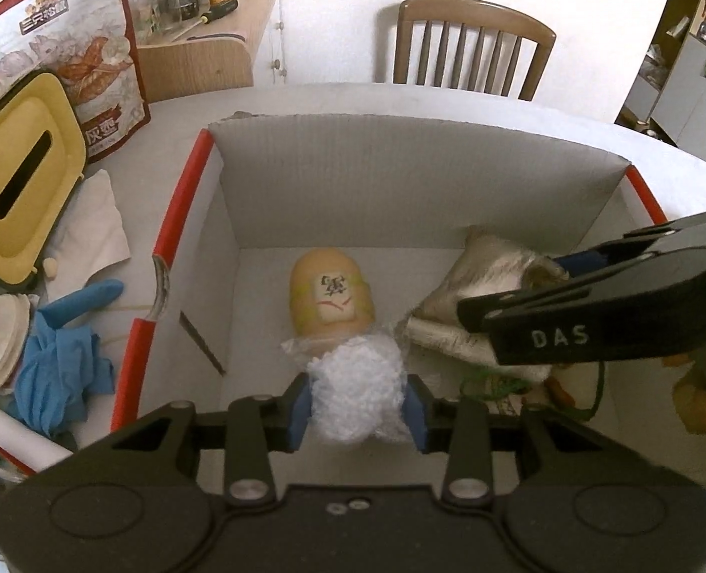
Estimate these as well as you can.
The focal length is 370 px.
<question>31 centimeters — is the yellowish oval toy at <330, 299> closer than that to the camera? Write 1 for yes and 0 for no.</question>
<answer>1</answer>
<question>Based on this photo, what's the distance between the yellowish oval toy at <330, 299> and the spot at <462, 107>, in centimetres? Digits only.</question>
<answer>33.1</answer>
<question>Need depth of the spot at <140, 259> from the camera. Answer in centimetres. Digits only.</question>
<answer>25.5</answer>
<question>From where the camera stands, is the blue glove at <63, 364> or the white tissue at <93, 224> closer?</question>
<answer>blue glove</answer>
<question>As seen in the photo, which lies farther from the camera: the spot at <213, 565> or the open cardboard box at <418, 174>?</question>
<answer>open cardboard box at <418, 174></answer>
